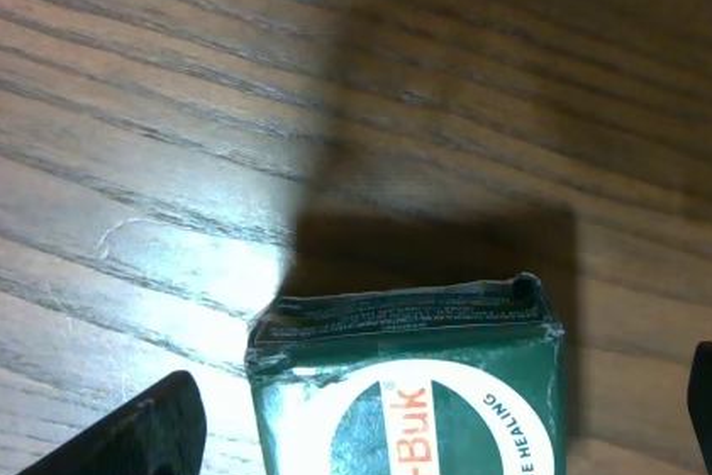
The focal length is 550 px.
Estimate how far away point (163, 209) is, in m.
0.119
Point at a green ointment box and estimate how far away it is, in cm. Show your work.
Pixel: (404, 377)
Opposite edges: (253, 392), (560, 392)
Size in pixels = 560 − 253 = 307 px
Real size ≈ 5.8 cm
Distance from the camera = focal length × real size ÷ size in pixels = 550 × 5.8 ÷ 307 = 10.4 cm
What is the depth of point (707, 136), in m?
0.118
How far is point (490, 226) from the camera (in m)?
0.122
